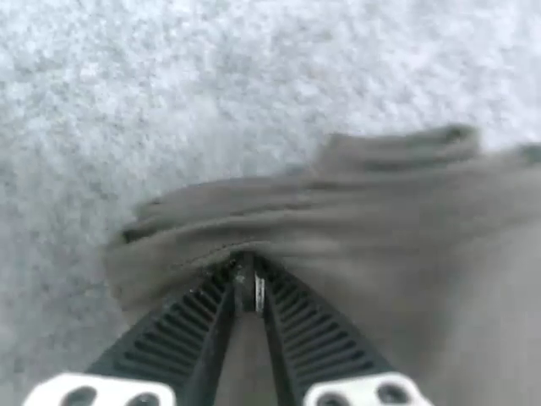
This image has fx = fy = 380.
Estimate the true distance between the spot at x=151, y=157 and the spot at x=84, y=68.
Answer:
About 4.0 centimeters, straight-line.
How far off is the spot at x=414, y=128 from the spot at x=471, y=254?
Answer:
My estimate is 5.5 centimeters.
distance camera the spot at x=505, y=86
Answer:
About 16.9 centimeters from the camera.
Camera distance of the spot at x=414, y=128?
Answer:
Estimated at 16.2 centimeters.
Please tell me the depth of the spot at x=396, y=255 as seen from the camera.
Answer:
The spot at x=396, y=255 sits about 14.9 centimeters away.
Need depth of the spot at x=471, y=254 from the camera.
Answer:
Roughly 15.1 centimeters from the viewpoint.
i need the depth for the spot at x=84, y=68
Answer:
Maybe 14.1 centimeters.
